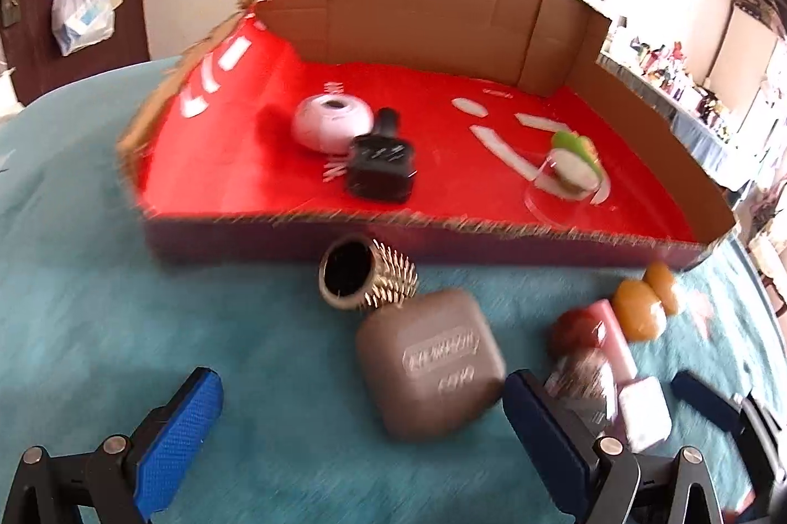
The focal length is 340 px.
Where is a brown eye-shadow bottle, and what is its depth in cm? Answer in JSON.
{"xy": [427, 365], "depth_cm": 10.3}
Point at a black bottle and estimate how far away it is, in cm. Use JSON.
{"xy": [380, 169], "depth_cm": 15.9}
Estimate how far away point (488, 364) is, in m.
0.107
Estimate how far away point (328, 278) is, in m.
0.121
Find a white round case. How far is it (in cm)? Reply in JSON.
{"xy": [330, 122], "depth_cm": 17.6}
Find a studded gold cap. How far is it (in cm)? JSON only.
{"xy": [363, 282], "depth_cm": 12.0}
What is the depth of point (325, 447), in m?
0.104
